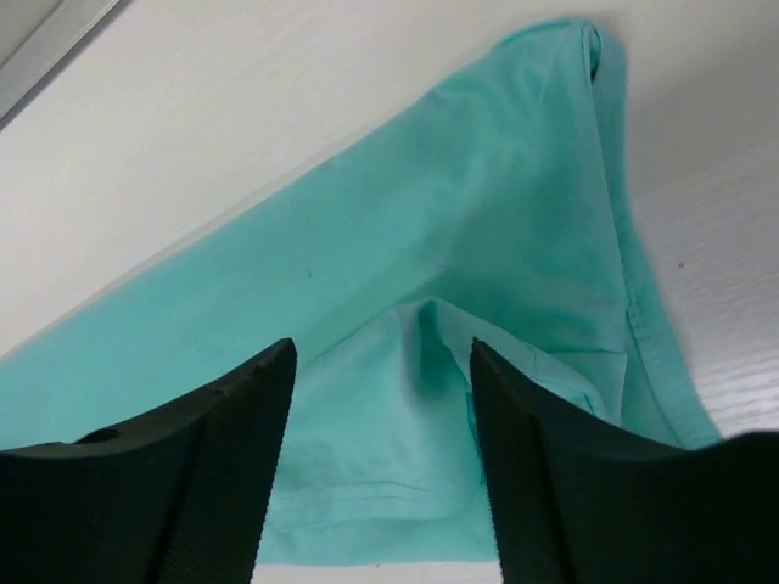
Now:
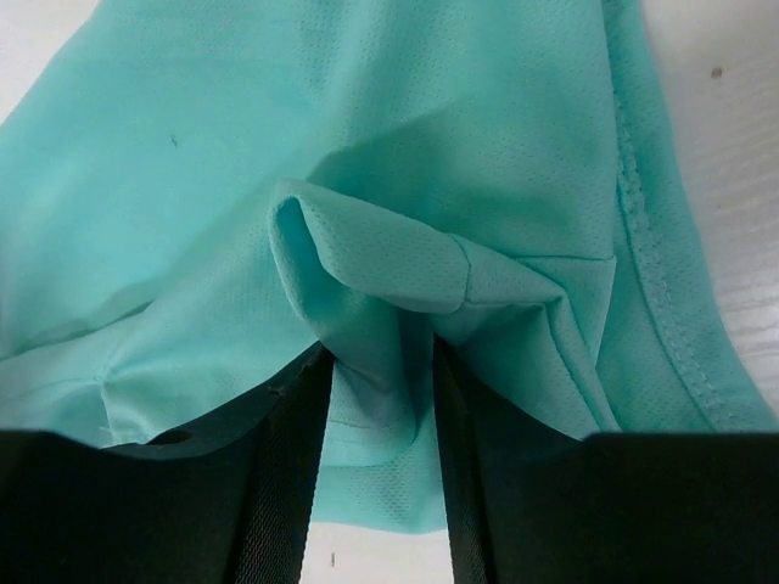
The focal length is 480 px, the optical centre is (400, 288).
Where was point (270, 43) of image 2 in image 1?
[400, 225]
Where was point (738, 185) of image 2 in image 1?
[697, 324]
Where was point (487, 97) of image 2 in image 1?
[548, 269]
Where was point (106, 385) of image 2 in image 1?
hidden
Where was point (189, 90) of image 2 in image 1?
[331, 247]
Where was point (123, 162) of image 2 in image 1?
[262, 290]
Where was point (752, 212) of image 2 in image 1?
[706, 340]
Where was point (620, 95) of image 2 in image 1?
[627, 273]
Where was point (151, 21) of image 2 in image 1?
[314, 205]
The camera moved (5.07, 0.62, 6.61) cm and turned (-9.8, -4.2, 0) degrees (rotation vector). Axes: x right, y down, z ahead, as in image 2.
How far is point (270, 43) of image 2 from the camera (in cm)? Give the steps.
Same point in image 1: (400, 225)
Lens distortion: small
Without the rotation = (400, 225) rotated by (9.8, 4.2, 0) degrees = (436, 138)
Shift in x = 436 − 270 = 166 px
Pixels from centre = 436 − 400 = 36 px
Depth = (focal length × move right − pixels from centre × move ahead) ÷ shift = (480 × 5.07 − 36 × 6.61) ÷ 166 = (2433.6 − 237.96) ÷ 166 = 2195.64 ÷ 166 = 13.2 cm
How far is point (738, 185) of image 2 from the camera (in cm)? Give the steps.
Same point in image 1: (697, 324)
Lens distortion: small
Without the rotation = (697, 324) rotated by (9.8, 4.2, 0) degrees = (749, 241)
Shift in y = 241 − 185 = 56 px
Pixels from centre = 241 − 288 = -47 px
Depth = (focal length × move down − pixels from centre × move ahead) ÷ shift = (480 × 0.62 − (-47) × 6.61) ÷ 56 = (297.6 − (-310.67)) ÷ 56 = 608.27 ÷ 56 = 10.9 cm
